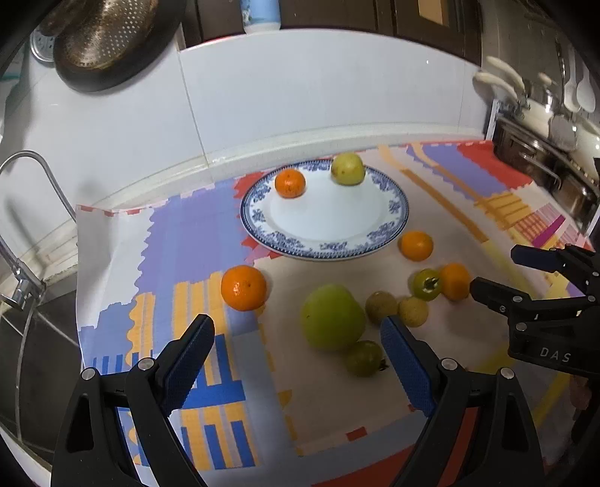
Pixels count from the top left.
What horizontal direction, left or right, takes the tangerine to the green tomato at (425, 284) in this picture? right
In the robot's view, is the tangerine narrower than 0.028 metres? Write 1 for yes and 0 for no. 0
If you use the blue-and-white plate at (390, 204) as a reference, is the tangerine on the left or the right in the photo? left
